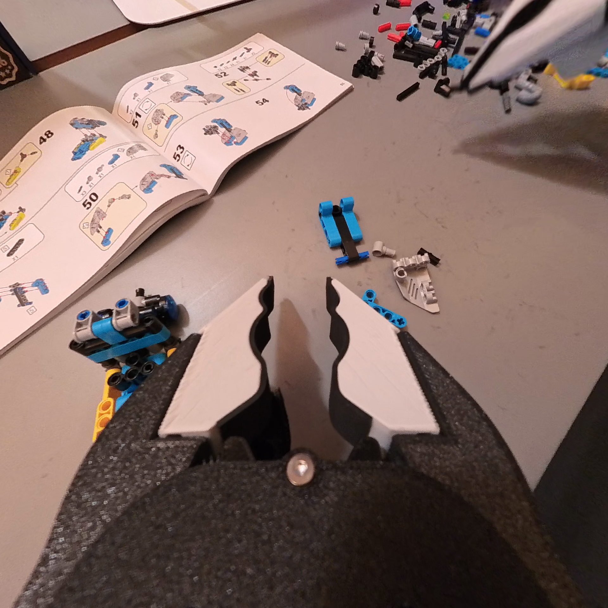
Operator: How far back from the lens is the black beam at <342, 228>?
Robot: approx. 18 cm
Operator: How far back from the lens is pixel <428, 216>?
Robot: approx. 20 cm
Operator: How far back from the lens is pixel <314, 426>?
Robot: approx. 14 cm
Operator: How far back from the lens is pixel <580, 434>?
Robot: approx. 14 cm
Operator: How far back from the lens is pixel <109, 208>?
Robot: approx. 17 cm
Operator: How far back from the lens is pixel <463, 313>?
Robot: approx. 17 cm
